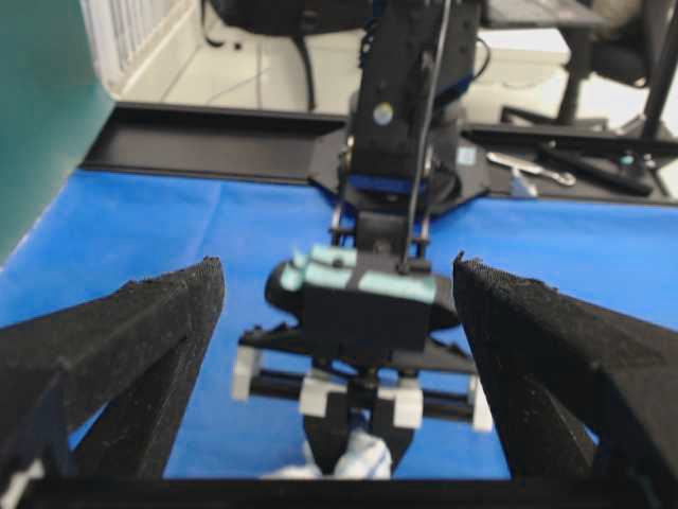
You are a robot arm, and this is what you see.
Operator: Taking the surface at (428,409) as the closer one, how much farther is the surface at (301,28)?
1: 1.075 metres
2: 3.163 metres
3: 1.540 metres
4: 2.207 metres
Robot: 1
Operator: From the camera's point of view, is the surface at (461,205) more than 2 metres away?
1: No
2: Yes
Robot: 1
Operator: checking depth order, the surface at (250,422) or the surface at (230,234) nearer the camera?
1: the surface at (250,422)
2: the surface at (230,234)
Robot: 1
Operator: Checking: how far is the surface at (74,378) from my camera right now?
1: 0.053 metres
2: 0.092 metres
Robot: 2
